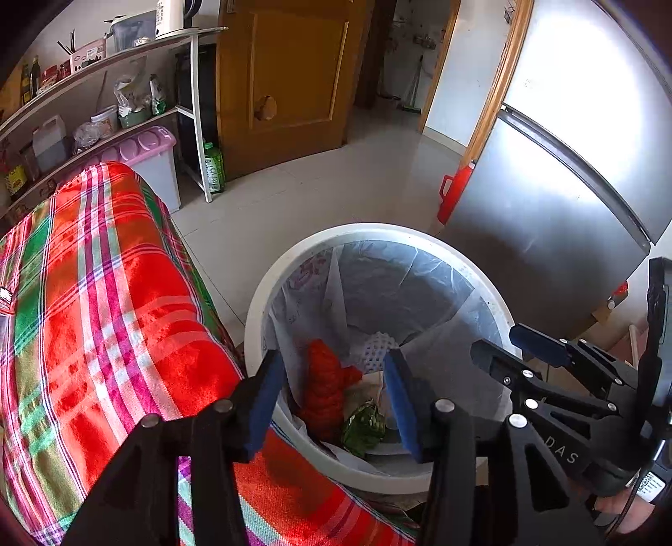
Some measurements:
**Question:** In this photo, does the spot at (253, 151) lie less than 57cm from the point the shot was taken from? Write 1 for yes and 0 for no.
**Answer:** 0

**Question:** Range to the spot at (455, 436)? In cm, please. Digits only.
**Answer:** 6

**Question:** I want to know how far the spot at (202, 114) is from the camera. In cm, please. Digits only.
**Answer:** 80

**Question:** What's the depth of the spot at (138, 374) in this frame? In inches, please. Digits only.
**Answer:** 4

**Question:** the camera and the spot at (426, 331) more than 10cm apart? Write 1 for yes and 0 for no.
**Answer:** 1

